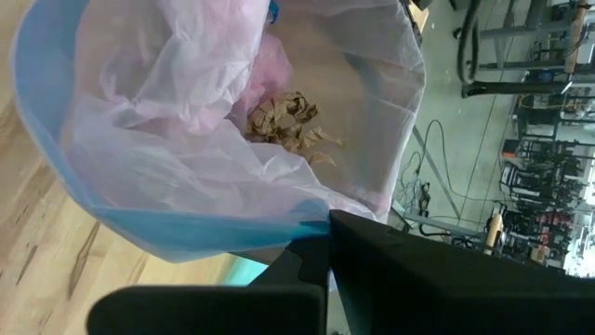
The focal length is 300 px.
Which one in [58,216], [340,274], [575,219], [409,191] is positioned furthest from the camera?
[575,219]

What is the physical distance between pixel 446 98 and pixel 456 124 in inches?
20.88

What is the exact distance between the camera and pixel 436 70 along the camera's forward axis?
2.970 metres

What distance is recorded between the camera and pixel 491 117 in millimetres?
4621

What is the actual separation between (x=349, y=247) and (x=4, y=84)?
31.2 cm

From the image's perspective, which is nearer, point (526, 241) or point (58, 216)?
point (58, 216)

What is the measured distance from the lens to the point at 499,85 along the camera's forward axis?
352.1 centimetres

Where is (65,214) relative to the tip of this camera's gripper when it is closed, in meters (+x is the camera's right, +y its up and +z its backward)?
(-0.234, -0.024, -0.176)

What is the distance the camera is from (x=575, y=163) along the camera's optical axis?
4349mm

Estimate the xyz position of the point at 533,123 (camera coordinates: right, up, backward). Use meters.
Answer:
(3.747, 0.746, -4.760)

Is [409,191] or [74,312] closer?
[74,312]

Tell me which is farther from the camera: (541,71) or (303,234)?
(541,71)

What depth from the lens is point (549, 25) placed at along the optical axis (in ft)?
8.781

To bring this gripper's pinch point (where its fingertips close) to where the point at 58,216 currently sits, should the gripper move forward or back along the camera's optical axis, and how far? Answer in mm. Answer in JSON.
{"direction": "forward", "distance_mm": 172}

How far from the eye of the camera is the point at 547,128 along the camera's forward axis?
4.628 metres

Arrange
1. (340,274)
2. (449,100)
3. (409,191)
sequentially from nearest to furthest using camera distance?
(340,274) → (409,191) → (449,100)

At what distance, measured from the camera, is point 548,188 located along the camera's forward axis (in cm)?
449.7

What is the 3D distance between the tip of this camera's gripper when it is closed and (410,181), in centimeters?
301.9

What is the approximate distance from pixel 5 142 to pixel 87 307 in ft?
0.592

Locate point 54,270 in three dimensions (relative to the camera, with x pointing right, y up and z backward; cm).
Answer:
(-23.4, -9.6, -28.6)

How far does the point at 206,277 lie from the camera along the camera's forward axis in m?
0.416

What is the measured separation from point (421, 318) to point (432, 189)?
147.00 inches

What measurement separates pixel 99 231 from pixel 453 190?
4.320 m

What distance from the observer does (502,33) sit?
2.953m

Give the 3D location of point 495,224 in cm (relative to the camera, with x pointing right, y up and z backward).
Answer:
(142.7, -39.5, -215.8)

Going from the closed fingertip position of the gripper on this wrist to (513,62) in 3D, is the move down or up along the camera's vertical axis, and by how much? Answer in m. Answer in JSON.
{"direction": "up", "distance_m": 1.215}

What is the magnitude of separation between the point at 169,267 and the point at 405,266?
1.258 ft
